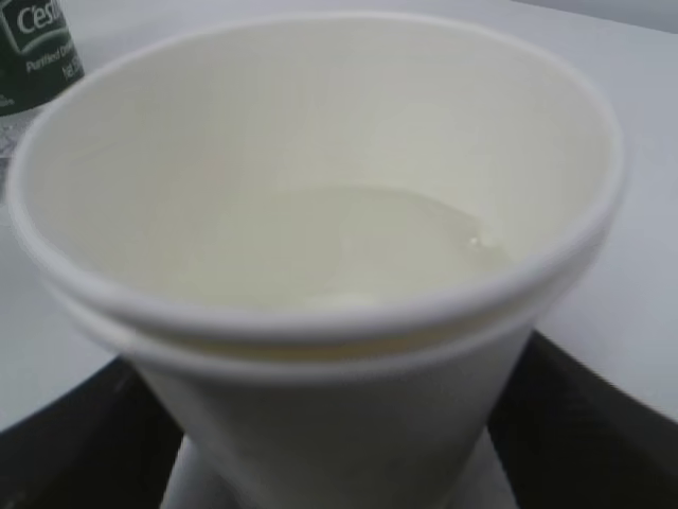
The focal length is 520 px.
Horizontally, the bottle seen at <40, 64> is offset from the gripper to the left.
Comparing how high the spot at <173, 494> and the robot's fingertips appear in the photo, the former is lower.
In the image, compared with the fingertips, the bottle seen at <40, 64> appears higher.
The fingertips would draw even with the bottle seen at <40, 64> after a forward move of 123 mm.
